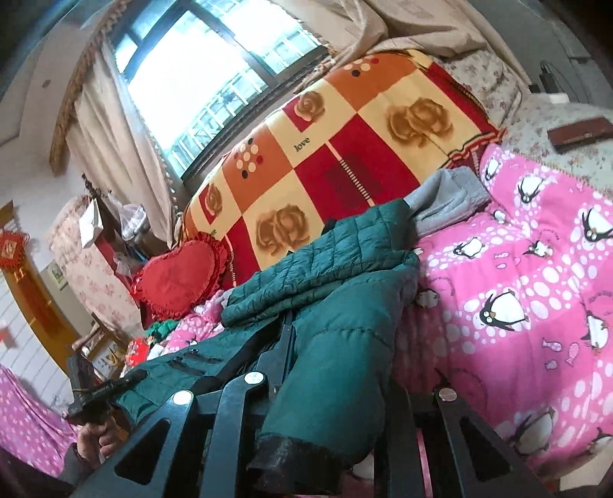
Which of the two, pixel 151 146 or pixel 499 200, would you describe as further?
pixel 151 146

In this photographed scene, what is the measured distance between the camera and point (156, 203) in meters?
1.033

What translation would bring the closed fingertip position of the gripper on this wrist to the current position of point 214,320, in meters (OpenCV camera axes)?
(-0.338, 0.140, 0.663)

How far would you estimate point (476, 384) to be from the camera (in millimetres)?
154

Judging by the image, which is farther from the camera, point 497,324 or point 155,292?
point 155,292

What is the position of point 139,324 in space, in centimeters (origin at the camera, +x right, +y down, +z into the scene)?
(-126.5, 39.5, 140.7)

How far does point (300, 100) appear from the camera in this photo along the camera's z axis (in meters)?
0.630

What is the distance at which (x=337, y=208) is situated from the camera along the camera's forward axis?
24.51 inches

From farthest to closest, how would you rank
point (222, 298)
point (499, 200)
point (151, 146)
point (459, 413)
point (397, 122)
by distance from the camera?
1. point (151, 146)
2. point (222, 298)
3. point (397, 122)
4. point (499, 200)
5. point (459, 413)

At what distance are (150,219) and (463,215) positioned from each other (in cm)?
137.4

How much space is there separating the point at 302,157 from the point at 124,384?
2.357ft

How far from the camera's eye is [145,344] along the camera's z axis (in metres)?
0.712

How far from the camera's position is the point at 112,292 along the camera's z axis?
129.4 cm

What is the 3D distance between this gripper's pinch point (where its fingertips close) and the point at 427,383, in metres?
0.148

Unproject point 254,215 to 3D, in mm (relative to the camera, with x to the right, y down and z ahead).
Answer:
(-182, -190, 775)

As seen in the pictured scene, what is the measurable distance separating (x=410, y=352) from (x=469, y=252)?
184mm

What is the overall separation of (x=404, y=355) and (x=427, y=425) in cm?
18.4

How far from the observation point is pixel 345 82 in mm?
542

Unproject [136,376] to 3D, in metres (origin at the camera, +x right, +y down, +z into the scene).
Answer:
(-0.291, 0.178, 0.292)

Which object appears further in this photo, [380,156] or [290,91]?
[290,91]

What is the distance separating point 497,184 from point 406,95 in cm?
36.8

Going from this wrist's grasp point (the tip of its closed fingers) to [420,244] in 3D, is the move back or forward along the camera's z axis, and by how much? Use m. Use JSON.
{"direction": "forward", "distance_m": 0.275}

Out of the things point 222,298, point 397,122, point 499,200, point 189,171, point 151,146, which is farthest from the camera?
point 189,171

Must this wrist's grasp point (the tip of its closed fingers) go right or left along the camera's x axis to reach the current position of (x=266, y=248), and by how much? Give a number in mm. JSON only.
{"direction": "left", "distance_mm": 138}

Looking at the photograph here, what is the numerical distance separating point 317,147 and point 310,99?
0.185 m

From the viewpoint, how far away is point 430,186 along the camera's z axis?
1.432 ft

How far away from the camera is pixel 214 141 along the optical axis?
1.069 meters
